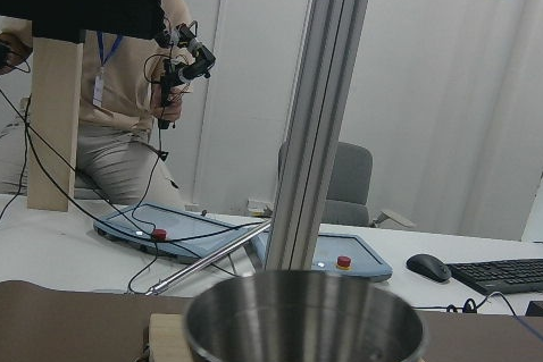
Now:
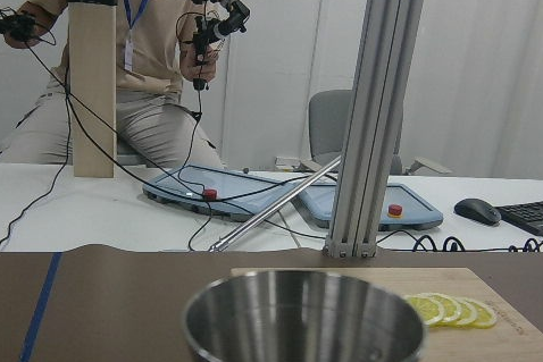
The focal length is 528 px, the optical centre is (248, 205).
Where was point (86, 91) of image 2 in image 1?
[45, 124]
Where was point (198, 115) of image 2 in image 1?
[164, 154]
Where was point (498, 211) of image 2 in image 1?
[448, 268]
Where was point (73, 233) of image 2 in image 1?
[11, 266]
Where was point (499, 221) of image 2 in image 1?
[449, 279]
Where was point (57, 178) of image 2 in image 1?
[7, 209]
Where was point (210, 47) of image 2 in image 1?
[175, 89]
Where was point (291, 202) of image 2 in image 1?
[243, 247]
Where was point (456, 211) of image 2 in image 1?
[407, 266]
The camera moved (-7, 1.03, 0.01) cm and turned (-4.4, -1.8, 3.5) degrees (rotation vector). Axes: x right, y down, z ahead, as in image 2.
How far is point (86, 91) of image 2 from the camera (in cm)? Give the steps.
In image 1: (45, 124)
Lens distortion: small
Corrected for the turn = (45, 124) rotated by (4.4, 1.8, -3.5) degrees = (55, 95)
Parallax in x = 55 - 86 = -31 px
Pixels from centre = 55 - 248 = -193 px
Depth = (focal length · move right - pixels from centre · move ahead) / parallax = (528 · (-7) - (-193) · 0.01) / (-31) = (-3696 - (-1.93)) / (-31) = -3694.07 / (-31) = 119.2 cm
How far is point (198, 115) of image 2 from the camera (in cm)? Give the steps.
In image 1: (164, 154)
Lens distortion: small
Corrected for the turn = (164, 154) rotated by (4.4, 1.8, -3.5) degrees = (176, 118)
Parallax in x = 176 - 198 = -22 px
Pixels from centre = 176 - 248 = -72 px
Depth = (focal length · move right - pixels from centre · move ahead) / parallax = (528 · (-7) - (-72) · 0.01) / (-22) = (-3696 - (-0.72)) / (-22) = -3695.28 / (-22) = 168.0 cm
